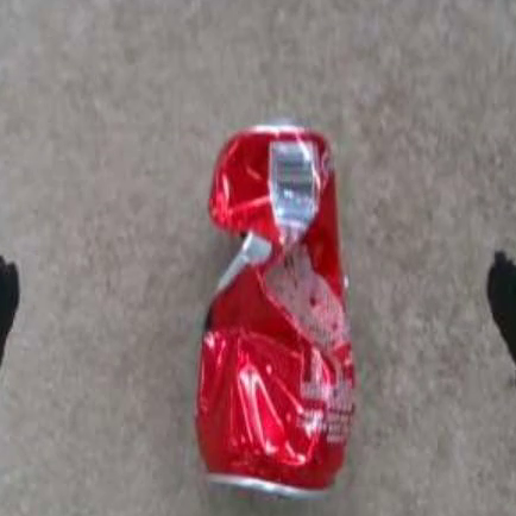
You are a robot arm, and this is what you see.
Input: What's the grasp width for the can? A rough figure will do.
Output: About 0.06 meters.
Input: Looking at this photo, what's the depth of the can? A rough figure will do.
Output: About 0.22 meters.
